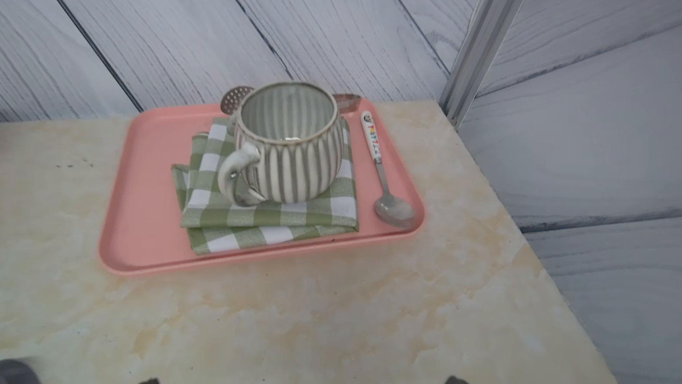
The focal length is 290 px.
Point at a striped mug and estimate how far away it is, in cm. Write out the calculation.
Position in the image: (284, 124)
Opposite edges: (276, 83), (283, 202)
Span in the image = √((283 − 276)² + (202 − 83)²) = 119 px
Real span ≈ 10.5 cm
Depth = focal length × real span / span in the image = 290 × 10.5 / 119 = 25.6 cm
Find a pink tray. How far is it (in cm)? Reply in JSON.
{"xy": [145, 245], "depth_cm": 26.7}
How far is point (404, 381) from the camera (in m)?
0.217
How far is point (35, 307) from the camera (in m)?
0.236
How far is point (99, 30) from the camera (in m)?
0.333
